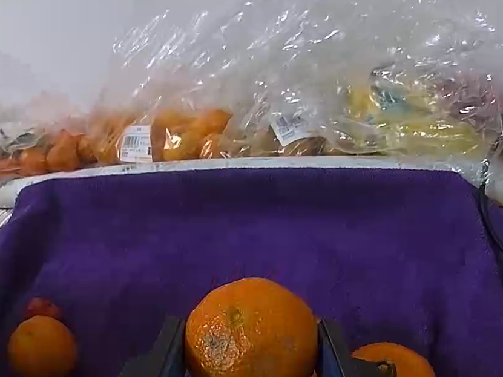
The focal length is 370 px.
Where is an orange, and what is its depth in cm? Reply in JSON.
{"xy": [252, 333], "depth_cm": 10.0}
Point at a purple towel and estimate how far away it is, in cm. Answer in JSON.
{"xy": [390, 254], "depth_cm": 20.5}
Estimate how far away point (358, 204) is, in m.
0.228
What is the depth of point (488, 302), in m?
0.136
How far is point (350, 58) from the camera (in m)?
0.274
